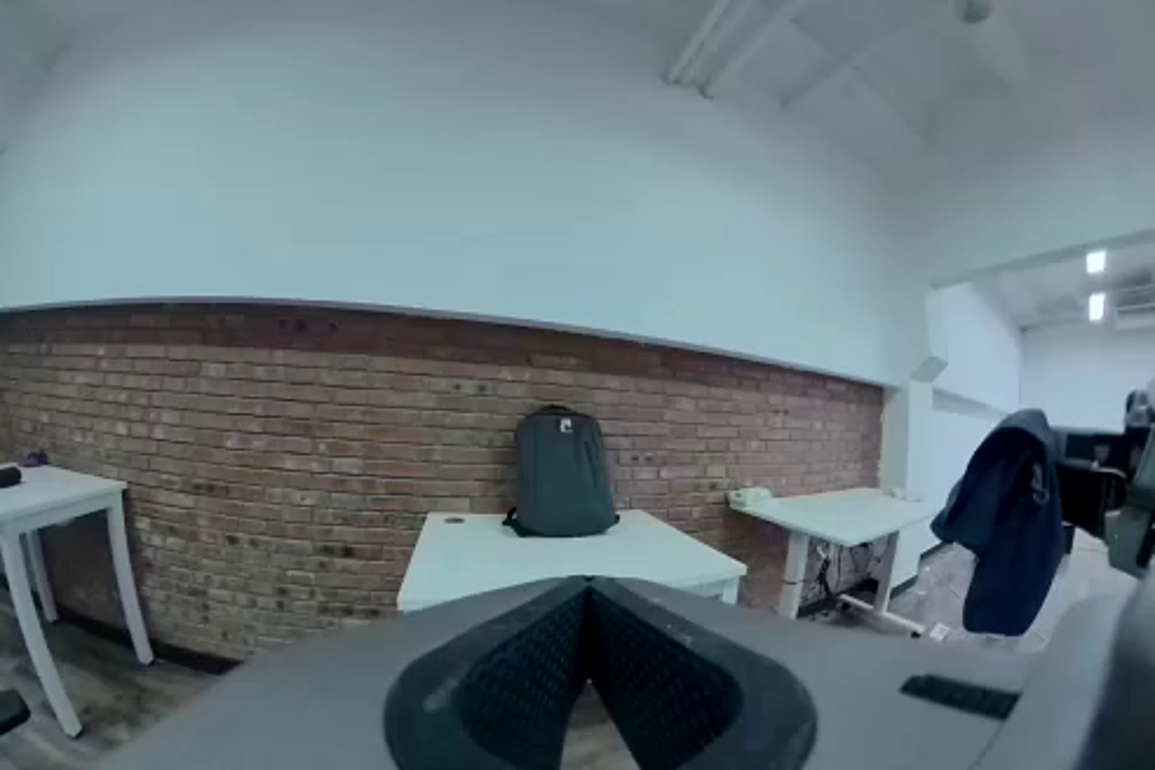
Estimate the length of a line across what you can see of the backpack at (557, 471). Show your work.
Real span ≈ 27.0 cm
Edge pixels: (517, 471), (606, 471)
Apparent span = 606 − 517 = 89 px
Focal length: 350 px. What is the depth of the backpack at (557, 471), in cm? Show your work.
Distance from the camera = focal length × real span ÷ apparent span = 350 × 27.0 ÷ 89 = 106.2 cm
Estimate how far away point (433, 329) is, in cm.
114.8
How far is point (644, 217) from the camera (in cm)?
122.4
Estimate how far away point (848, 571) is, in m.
1.82
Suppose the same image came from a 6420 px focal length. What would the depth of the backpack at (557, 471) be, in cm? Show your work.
Distance from the camera = focal length × real span ÷ apparent span = 6420 × 27.0 ÷ 89 = 1947.6 cm
